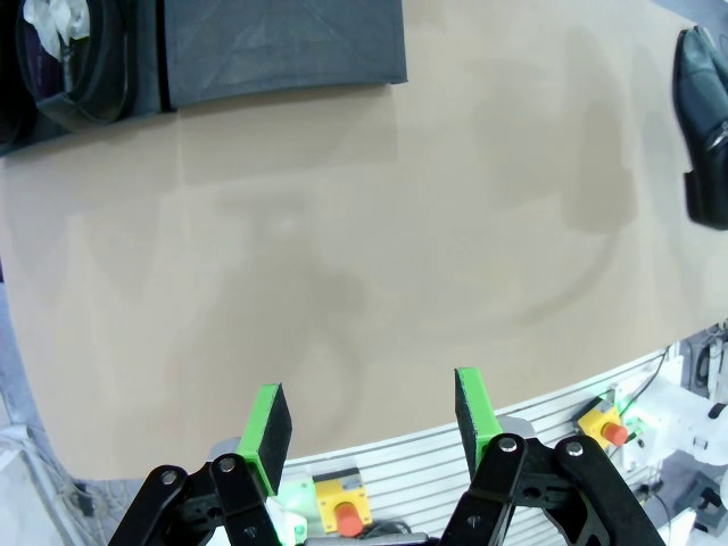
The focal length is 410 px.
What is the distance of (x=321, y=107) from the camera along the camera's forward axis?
0.395 metres

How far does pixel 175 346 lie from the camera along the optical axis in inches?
15.43

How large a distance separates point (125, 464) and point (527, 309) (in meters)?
0.514

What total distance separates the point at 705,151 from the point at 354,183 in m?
0.371

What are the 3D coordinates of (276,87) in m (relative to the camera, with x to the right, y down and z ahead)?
(-0.076, -0.165, 0.323)

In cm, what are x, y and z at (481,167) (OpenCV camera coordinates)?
(13.0, -12.5, 44.0)

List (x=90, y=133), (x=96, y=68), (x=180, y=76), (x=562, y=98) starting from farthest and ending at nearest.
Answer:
(x=562, y=98) > (x=90, y=133) > (x=180, y=76) > (x=96, y=68)

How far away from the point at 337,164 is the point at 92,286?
0.286 m

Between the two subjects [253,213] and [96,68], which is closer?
[96,68]

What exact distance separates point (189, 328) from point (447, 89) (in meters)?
0.376

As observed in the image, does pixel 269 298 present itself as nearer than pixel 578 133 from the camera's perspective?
Yes

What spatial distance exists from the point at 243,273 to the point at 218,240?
4.1cm

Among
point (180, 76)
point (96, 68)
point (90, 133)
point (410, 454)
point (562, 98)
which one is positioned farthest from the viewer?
point (410, 454)

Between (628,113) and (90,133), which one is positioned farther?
(628,113)

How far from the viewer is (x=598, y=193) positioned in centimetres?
48.0

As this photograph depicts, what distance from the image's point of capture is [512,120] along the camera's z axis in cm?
44.2

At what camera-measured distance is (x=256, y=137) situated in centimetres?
38.5

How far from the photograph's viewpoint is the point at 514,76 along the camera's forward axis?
0.436 m

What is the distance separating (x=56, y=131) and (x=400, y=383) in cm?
43.8

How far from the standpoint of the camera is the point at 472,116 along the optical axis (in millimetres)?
430

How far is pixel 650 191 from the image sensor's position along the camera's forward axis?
50.3 cm

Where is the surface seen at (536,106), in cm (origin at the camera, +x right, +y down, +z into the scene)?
(20.9, -21.2, 44.7)

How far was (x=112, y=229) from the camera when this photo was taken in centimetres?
36.3
